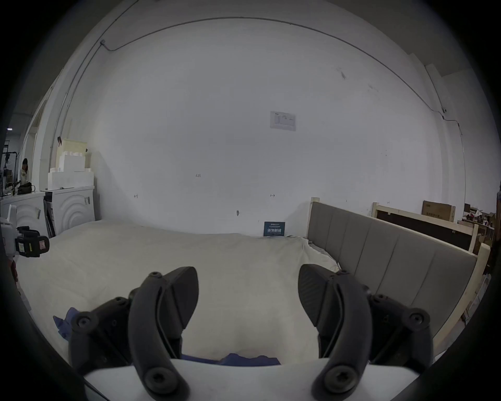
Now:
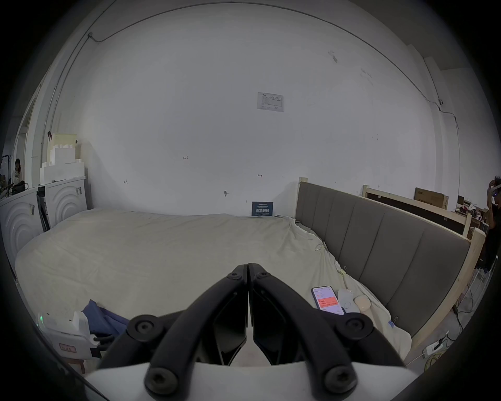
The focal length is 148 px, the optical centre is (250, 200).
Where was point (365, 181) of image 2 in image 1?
[374, 198]
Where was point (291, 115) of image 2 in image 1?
[303, 134]
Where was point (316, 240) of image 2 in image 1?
[330, 262]
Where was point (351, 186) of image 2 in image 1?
[361, 204]
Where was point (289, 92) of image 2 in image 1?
[300, 111]
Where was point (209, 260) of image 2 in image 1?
[224, 283]
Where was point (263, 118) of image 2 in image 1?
[276, 138]
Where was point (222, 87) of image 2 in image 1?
[235, 105]
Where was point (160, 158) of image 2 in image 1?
[172, 174]
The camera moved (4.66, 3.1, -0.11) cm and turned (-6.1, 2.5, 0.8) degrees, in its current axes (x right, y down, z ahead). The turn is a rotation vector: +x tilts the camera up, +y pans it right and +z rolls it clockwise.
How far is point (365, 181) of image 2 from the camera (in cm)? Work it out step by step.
Match in image 1: (374, 198)
Lens distortion: too large to triangulate
Depth ≈ 127.8 cm
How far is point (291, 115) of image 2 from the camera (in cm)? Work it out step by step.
Match in image 1: (303, 134)
Lens distortion: too large to triangulate
Depth ≈ 108.5 cm
